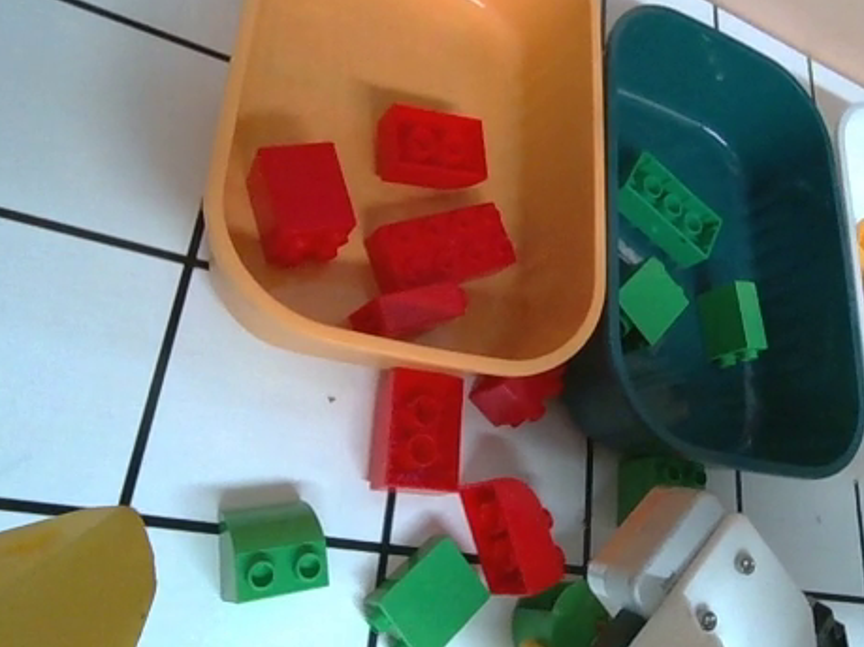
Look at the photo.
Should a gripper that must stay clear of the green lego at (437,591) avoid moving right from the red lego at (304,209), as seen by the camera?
Yes
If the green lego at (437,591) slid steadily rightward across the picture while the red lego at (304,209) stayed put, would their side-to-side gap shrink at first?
No
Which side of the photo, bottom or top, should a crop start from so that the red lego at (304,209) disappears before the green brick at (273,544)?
Top
